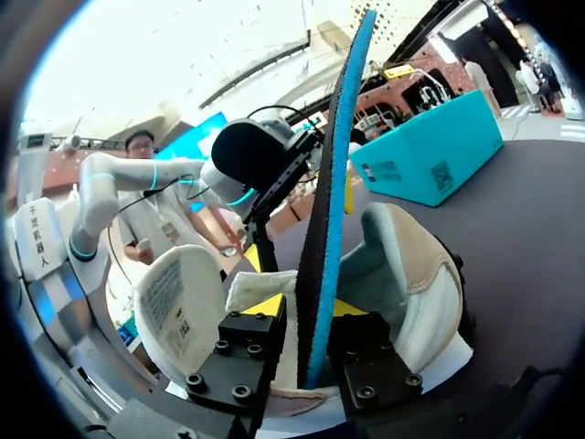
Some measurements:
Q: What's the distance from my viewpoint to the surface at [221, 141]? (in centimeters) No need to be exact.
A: 18 centimeters
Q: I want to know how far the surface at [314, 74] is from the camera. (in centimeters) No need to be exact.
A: 508 centimeters
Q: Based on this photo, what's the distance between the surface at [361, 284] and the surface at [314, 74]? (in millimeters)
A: 7154 millimeters
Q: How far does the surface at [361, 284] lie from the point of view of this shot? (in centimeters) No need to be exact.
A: 13 centimeters
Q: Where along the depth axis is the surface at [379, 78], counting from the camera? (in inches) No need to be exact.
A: 194 inches
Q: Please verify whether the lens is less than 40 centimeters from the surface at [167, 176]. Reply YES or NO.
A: NO
